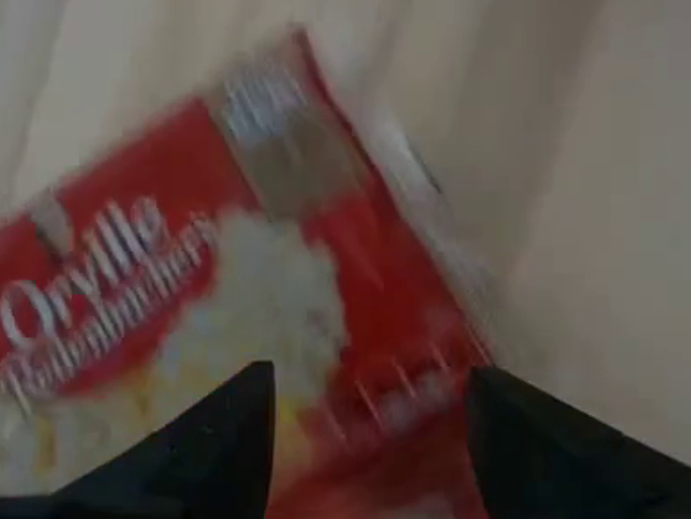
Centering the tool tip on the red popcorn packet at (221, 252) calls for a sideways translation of 35 mm left.
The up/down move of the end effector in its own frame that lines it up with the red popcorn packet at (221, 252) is 17 mm up.
